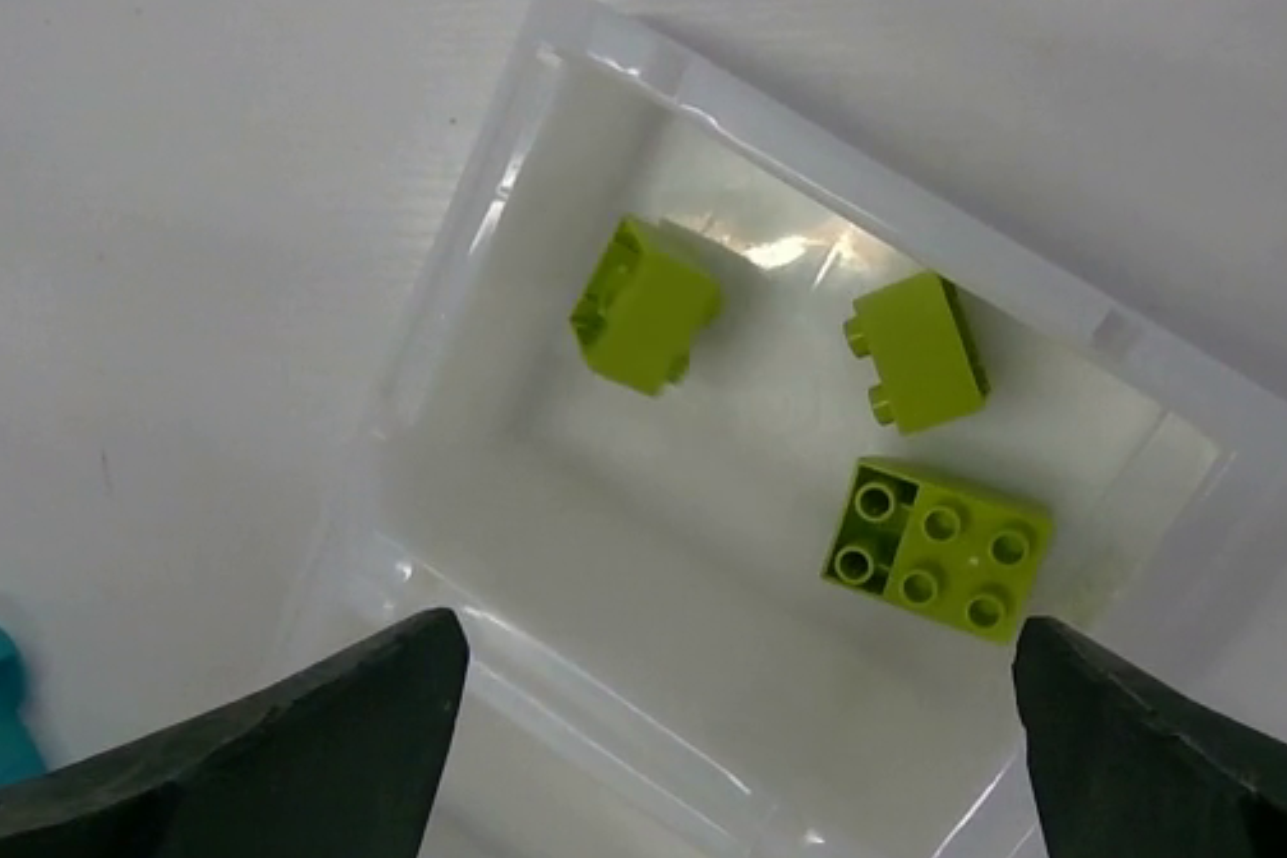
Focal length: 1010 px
(1) Considering true physical size, which is larger: the small lime green brick near (907, 325) or the lime green lego near (940, 545)?
Solution: the lime green lego
(2) If the lime green lego near (940, 545) had to go to where the small lime green brick near (907, 325) is, what would the move be in the camera's left/right, up/down and forward/back directions?
Solution: left by 1.0 centimetres, then up by 4.6 centimetres, then back by 1.7 centimetres
